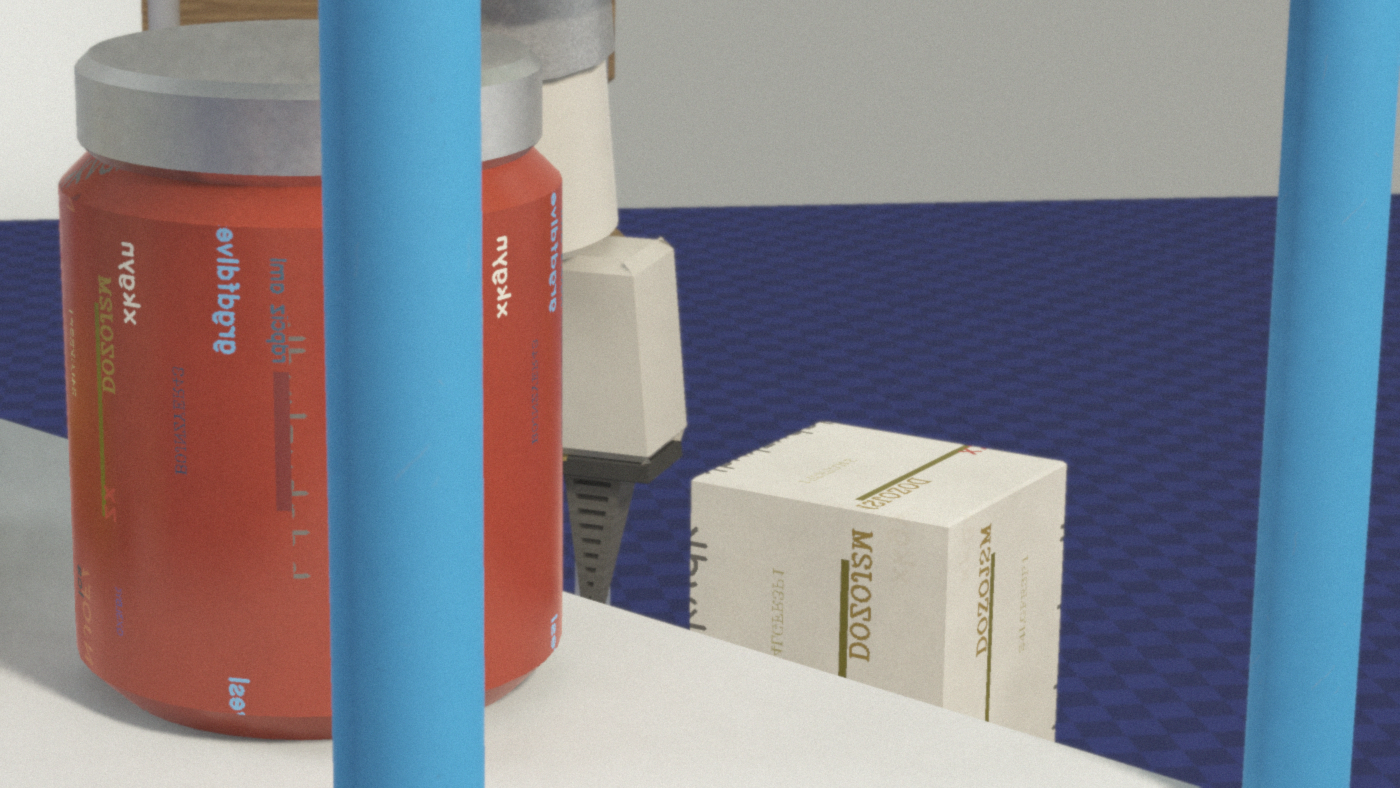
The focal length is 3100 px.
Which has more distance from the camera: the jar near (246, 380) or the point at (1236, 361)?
point at (1236, 361)
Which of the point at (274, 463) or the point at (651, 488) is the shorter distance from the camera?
point at (274, 463)
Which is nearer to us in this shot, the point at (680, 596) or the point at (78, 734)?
point at (78, 734)
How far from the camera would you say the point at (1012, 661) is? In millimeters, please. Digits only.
799
